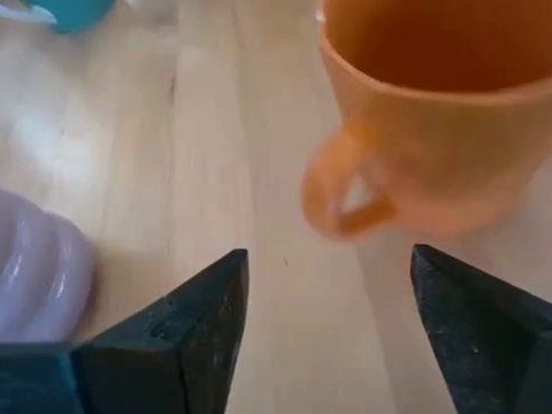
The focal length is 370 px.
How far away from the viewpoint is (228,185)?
8.34 inches

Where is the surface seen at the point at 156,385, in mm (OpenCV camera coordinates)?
(-17, 25, 53)

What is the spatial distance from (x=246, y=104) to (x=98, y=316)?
150 mm

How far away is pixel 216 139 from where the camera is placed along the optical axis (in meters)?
0.23

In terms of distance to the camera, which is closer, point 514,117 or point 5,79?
point 514,117

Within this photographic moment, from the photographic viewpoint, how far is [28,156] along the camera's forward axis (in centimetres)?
27.4

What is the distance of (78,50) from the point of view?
0.33 metres

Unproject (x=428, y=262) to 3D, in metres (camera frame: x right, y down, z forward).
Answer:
(0.038, 0.014, 0.090)

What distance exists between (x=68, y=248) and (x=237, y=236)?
0.274 feet

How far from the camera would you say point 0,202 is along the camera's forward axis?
159 millimetres

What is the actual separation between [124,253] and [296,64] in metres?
0.16

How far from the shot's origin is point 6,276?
0.15m

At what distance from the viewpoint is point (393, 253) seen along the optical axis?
16.7 centimetres

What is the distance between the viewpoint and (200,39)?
11.37 inches

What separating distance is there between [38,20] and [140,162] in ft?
0.66

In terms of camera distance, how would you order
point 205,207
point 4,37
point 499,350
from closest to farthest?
point 499,350, point 205,207, point 4,37

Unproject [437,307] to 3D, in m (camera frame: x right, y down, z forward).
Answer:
(0.038, 0.024, 0.087)

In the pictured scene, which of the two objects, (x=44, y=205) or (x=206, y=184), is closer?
(x=206, y=184)

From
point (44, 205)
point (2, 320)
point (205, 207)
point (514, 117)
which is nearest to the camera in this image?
point (514, 117)

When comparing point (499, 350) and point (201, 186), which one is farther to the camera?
point (201, 186)

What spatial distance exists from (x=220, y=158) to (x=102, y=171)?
0.08 meters

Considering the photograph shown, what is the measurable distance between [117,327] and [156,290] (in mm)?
132

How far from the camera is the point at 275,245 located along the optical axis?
0.18m
